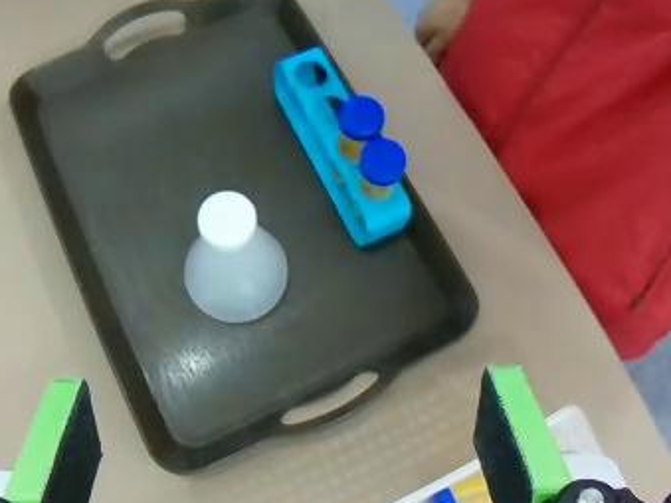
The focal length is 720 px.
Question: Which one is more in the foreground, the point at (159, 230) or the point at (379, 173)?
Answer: The point at (379, 173)

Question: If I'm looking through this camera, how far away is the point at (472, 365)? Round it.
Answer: 0.59 meters

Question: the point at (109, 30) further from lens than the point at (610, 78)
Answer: Yep

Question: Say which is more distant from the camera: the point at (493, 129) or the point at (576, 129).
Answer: The point at (493, 129)

